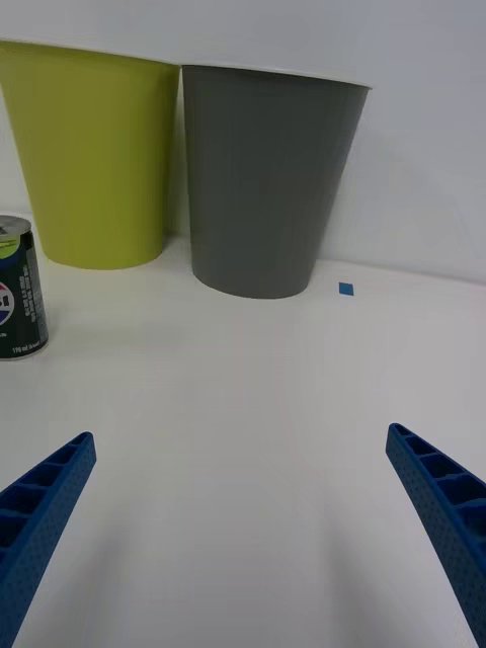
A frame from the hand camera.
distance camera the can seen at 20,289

about 11.6 inches

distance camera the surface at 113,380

about 12.4 inches

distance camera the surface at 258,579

about 7.7 inches

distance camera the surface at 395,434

about 5.5 inches

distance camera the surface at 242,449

about 10.5 inches

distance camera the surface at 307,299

about 19.1 inches

